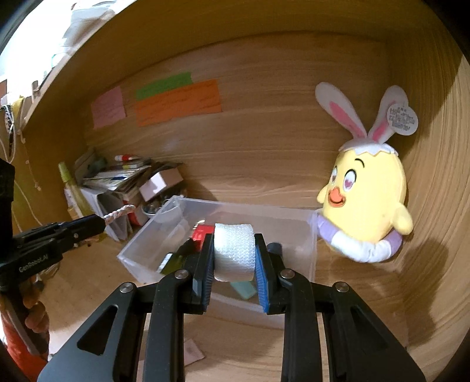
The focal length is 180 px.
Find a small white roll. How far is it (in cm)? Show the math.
Location: (234, 240)
Opposite edges: (234, 224), (234, 281)
Apparent size = 281 - 224 = 57 px
Physical size ~ 3.7 cm
Depth = focal length * physical size / apparent size = 180 * 3.7 / 57 = 11.7 cm
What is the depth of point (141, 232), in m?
0.263
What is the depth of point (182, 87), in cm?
29.7
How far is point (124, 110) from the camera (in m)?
0.349
